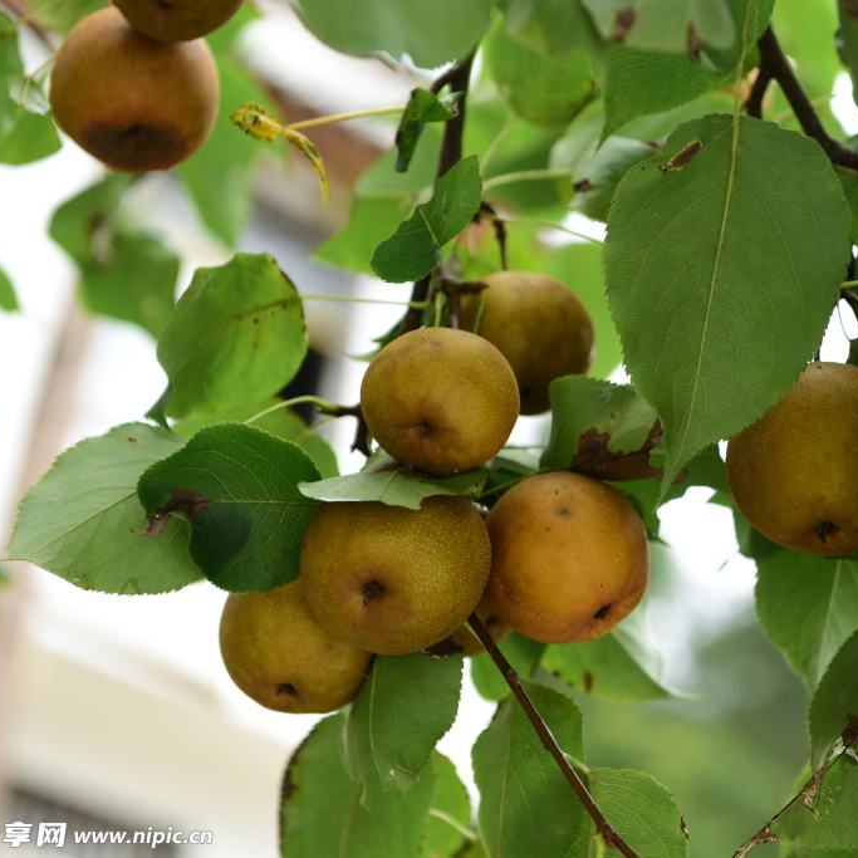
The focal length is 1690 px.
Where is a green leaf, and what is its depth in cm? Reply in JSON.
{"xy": [722, 274], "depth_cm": 39.7}
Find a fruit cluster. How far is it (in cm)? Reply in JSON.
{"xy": [447, 542], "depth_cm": 40.4}
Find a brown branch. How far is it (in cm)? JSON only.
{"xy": [445, 162], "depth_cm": 49.1}
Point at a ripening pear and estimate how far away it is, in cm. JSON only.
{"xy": [825, 461], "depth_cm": 40.1}
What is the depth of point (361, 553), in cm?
40.1
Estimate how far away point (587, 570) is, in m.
0.42
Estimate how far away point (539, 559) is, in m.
0.42
